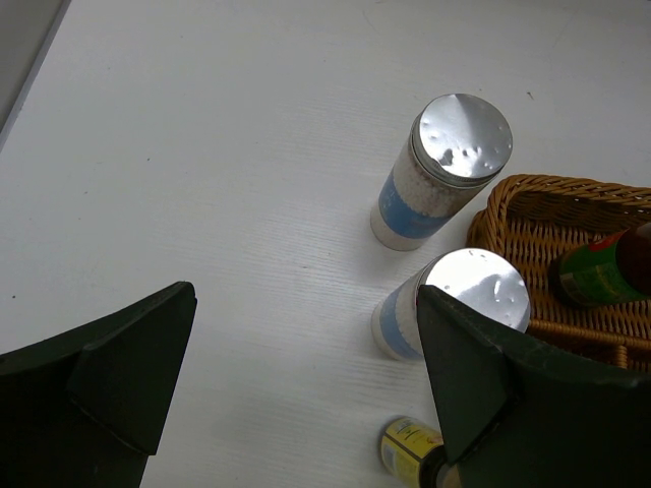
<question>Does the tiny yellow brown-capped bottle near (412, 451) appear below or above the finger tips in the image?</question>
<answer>below</answer>
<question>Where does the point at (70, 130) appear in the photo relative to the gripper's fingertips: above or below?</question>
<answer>above</answer>
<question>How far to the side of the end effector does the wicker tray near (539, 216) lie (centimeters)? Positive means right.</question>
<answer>+20.7</answer>
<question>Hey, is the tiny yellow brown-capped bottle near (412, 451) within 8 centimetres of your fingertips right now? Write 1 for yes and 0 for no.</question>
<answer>0</answer>
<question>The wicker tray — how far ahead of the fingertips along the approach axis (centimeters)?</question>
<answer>17.2</answer>
